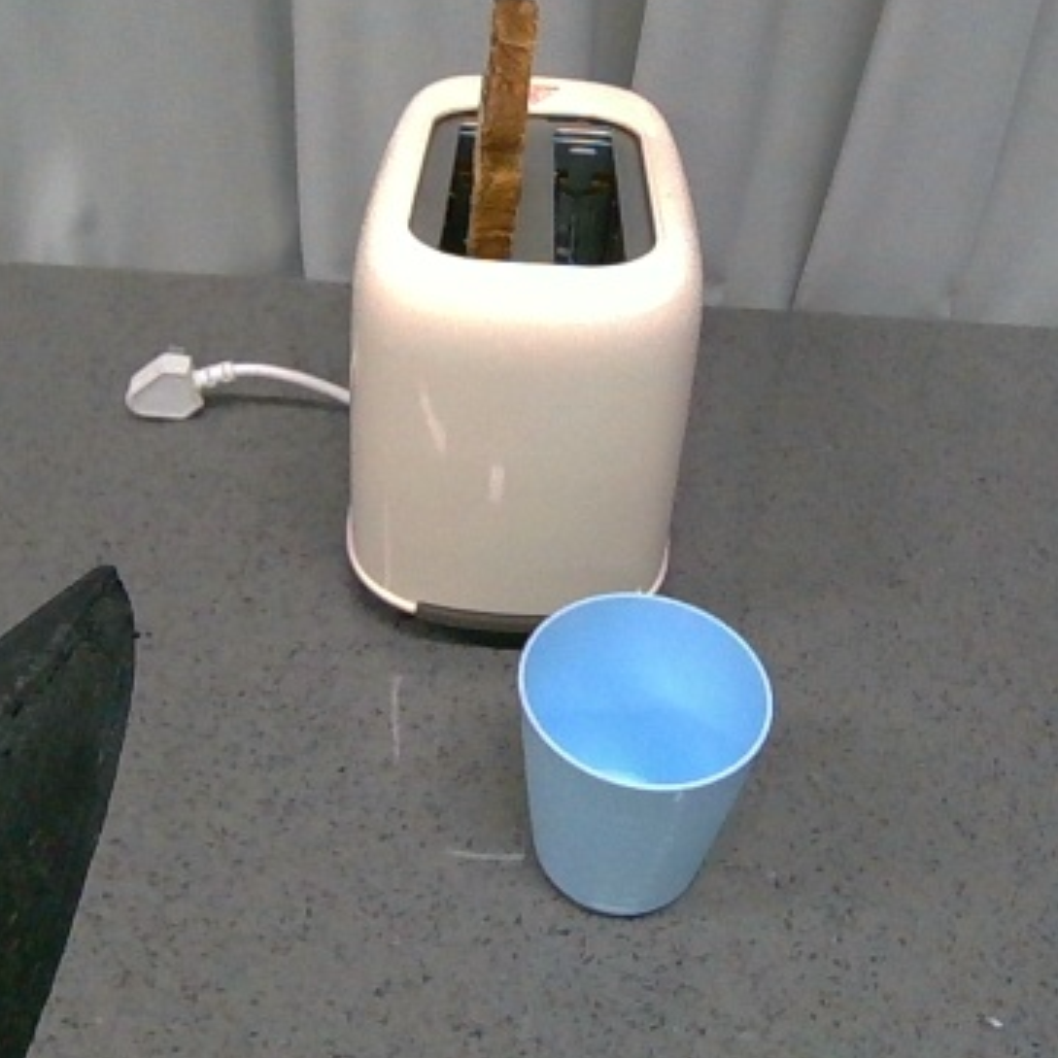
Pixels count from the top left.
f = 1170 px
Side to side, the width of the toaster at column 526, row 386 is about 124 mm.
